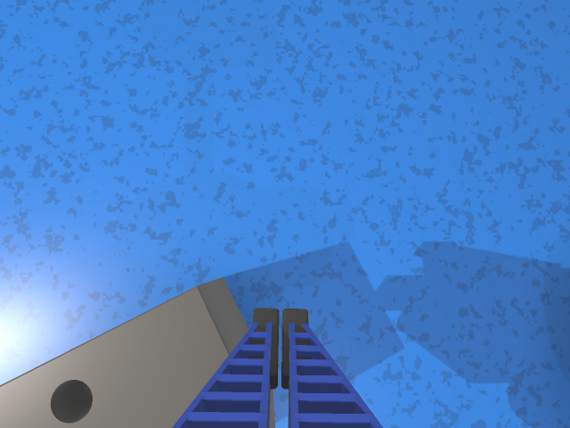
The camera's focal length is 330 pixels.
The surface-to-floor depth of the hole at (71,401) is 2 cm.
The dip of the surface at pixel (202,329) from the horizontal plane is 0°.
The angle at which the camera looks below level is 81°.
